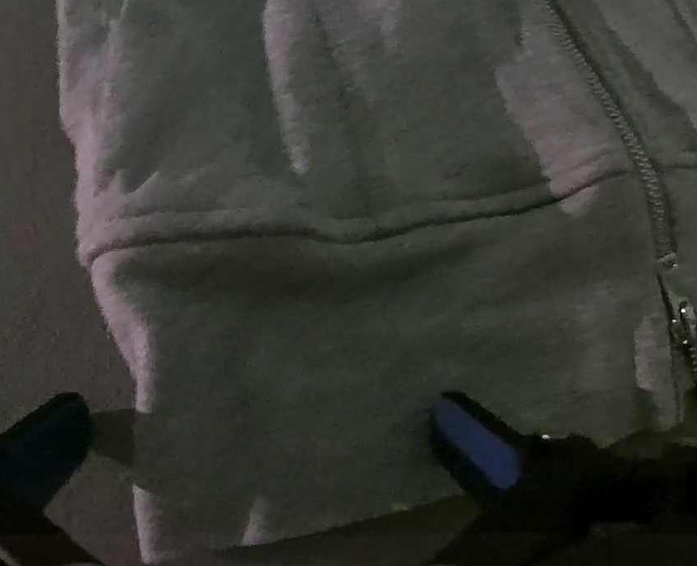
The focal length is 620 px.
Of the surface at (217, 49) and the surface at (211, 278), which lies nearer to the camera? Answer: the surface at (211, 278)
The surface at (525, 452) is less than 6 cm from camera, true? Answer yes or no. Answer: no
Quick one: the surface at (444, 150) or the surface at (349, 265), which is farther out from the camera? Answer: the surface at (444, 150)
